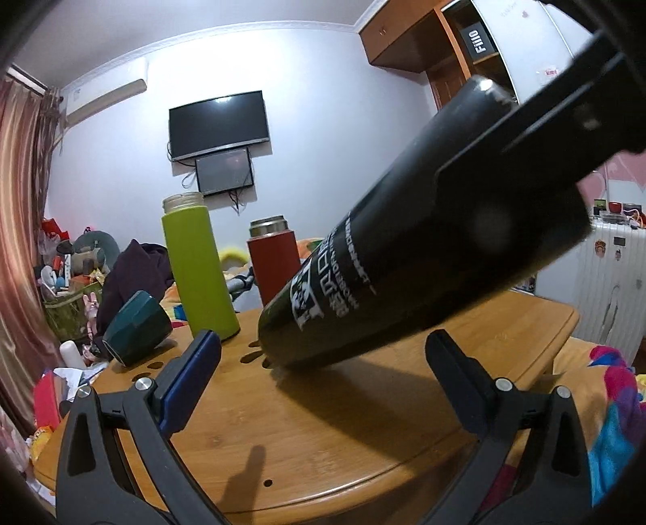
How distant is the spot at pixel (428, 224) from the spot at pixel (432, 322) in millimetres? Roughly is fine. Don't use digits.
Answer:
forty-one millimetres
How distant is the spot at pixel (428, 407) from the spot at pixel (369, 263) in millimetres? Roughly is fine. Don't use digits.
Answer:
one hundred one millimetres
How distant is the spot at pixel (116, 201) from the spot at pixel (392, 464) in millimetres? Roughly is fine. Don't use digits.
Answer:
two thousand one hundred eight millimetres
